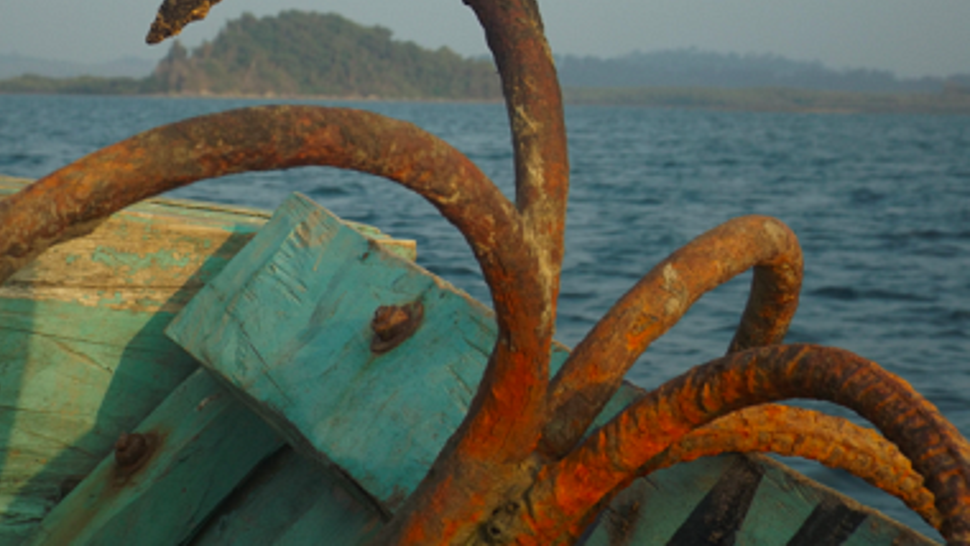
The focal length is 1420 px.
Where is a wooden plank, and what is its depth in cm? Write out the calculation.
Pixel: (169, 473)
Endpoints: (37, 544), (253, 414)
Apparent span = sqrt((253 - 37)^2 + (544 - 414)^2) = 252 px
Physical span ≈ 17.0 cm
Distance = focal length * physical span / apparent span = 1420 * 17.0 / 252 = 95.8 cm
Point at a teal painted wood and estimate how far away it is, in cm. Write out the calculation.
Pixel: (328, 348)
Endpoints: (228, 266), (453, 429)
Apparent span = sqrt((453 - 228)^2 + (429 - 266)^2) = 278 px
Physical span ≈ 18.1 cm
Distance = focal length * physical span / apparent span = 1420 * 18.1 / 278 = 92.5 cm
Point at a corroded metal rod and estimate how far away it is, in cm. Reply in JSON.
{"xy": [532, 156], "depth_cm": 76.4}
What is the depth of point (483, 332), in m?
0.870
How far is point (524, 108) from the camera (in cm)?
77.3
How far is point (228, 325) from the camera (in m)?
0.976
